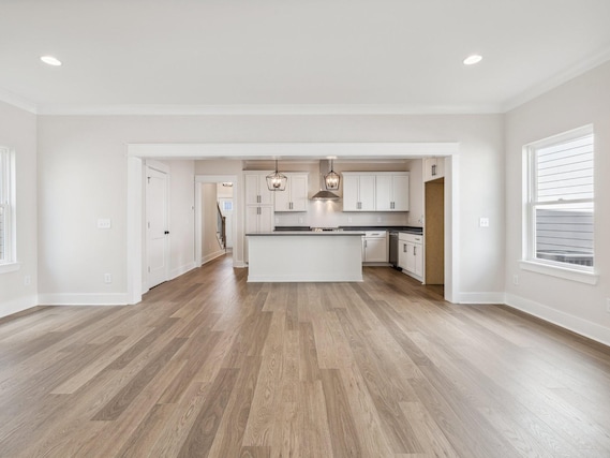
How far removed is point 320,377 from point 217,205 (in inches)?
343

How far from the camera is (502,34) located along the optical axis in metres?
2.69

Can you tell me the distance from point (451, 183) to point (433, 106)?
1050 mm

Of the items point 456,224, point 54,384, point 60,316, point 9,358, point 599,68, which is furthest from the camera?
point 456,224

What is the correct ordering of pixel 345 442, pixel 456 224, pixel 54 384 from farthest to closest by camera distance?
1. pixel 456 224
2. pixel 54 384
3. pixel 345 442

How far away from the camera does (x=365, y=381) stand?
2.25 meters

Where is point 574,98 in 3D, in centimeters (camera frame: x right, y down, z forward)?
(273, -133, 340)

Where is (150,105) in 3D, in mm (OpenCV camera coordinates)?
(-2022, -1610, 4106)

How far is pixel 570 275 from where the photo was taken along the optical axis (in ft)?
11.2

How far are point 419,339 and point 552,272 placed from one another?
6.03 ft

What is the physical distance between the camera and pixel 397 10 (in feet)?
7.69

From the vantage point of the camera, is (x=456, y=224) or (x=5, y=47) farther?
(x=456, y=224)

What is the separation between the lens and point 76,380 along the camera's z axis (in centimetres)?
220

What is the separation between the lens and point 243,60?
3.00m

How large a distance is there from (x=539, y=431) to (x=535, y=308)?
2639 millimetres

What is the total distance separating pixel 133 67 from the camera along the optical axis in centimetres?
307

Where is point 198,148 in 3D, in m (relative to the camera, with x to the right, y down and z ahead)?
(-1.43, -1.08, 4.24)

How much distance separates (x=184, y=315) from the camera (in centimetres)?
376

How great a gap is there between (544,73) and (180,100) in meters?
4.07

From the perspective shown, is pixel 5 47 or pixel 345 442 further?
pixel 5 47

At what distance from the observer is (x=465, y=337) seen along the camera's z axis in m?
3.17

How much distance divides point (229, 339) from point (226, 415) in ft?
3.98

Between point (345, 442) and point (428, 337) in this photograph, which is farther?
point (428, 337)
